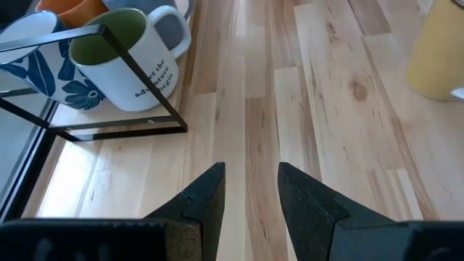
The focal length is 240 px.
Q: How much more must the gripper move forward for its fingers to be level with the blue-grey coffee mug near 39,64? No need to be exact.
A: 16 centimeters
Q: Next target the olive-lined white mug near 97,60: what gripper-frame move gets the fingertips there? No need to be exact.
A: 16 centimeters to the left, 4 centimeters up, 17 centimeters forward
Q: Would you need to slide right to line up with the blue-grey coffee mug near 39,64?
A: no
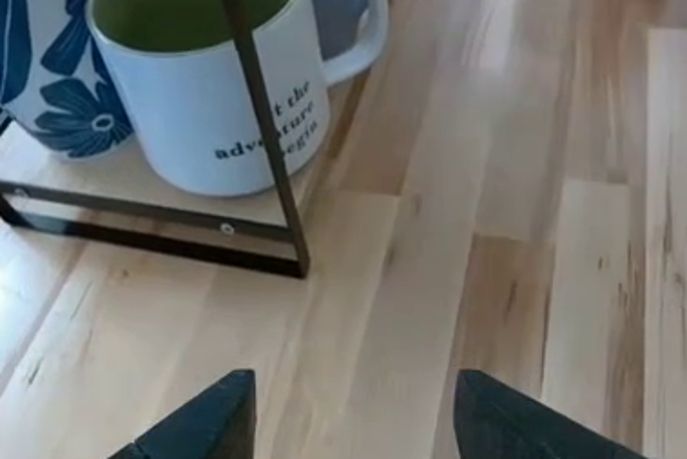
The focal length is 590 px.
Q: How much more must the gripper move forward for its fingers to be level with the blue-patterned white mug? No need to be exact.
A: 17 centimeters
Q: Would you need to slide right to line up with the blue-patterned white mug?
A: no
